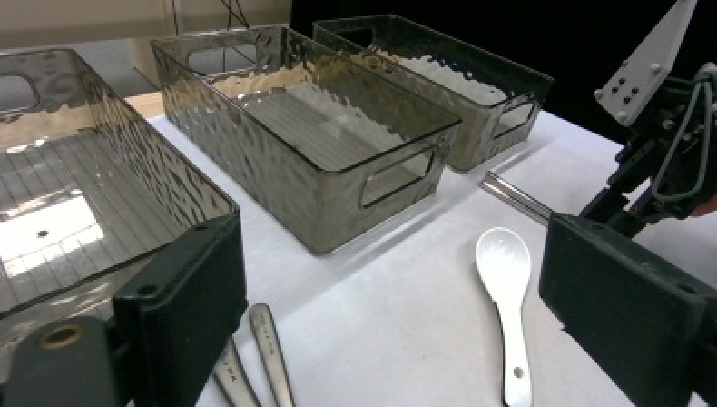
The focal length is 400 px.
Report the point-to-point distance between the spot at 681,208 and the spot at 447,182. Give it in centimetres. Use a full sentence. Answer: The straight-line distance between the spot at 681,208 and the spot at 447,182 is 18.4 centimetres.
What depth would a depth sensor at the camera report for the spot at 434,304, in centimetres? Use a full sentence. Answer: Relative to the camera, the spot at 434,304 sits at a depth of 27.0 centimetres.
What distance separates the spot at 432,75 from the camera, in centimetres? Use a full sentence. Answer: The spot at 432,75 sits 56.1 centimetres from the camera.
